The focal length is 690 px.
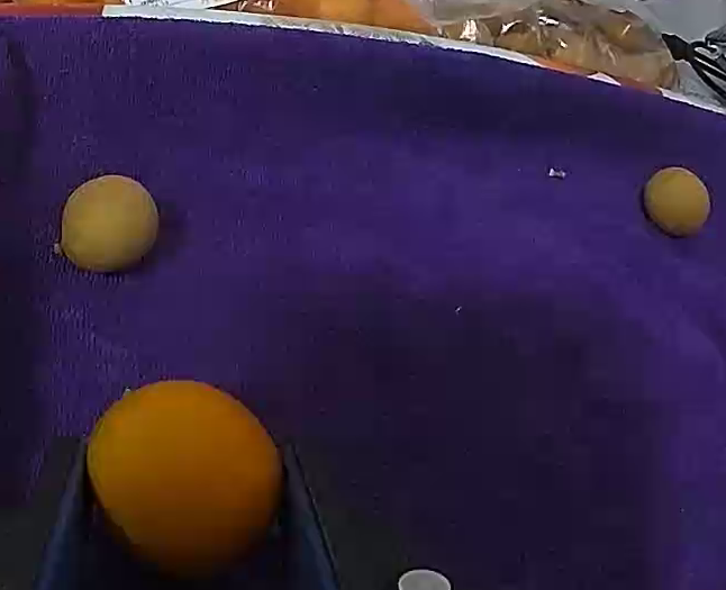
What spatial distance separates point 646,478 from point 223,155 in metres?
0.16

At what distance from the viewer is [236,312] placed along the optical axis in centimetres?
17.2

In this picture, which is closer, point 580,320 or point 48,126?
point 48,126

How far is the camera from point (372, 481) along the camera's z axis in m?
0.15

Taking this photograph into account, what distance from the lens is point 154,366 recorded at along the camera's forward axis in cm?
15.4

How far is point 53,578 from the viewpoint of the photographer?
0.08m

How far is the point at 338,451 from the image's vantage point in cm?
15.6

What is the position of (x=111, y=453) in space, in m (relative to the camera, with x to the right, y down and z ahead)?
(-0.039, 0.026, 0.103)

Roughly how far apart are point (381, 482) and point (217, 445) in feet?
0.19

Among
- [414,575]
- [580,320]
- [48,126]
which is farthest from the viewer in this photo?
[580,320]

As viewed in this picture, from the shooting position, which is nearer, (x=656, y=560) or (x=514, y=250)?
(x=656, y=560)

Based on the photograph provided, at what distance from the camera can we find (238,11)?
0.796ft

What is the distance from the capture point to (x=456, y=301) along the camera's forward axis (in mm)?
198

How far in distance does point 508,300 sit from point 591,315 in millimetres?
31

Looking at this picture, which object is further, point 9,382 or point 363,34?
point 363,34

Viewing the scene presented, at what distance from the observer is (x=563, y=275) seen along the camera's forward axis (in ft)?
0.73

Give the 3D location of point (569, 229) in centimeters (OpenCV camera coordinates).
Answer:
(7.4, -2.2, 23.8)

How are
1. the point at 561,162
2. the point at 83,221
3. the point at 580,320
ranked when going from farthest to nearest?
the point at 561,162, the point at 580,320, the point at 83,221

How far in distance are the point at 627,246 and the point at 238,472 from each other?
0.611ft

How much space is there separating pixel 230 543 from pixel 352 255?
0.348ft

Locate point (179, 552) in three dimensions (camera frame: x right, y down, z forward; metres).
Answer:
(-0.028, 0.041, 0.102)

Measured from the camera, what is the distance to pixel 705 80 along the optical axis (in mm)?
358
